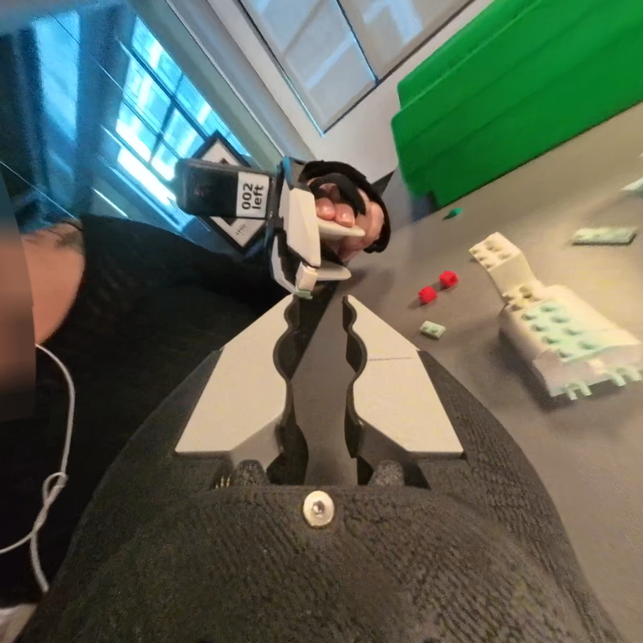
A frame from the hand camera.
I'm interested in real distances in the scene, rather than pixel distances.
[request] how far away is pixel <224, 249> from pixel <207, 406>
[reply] 3124 millimeters
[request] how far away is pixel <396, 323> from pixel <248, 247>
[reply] 853 millimeters
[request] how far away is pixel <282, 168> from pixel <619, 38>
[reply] 240 millimeters
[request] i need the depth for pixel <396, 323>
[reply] 219 millimeters
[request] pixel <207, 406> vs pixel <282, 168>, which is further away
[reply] pixel <282, 168>
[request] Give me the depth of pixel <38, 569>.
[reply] 185 millimeters
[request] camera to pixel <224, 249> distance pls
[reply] 2918 millimeters
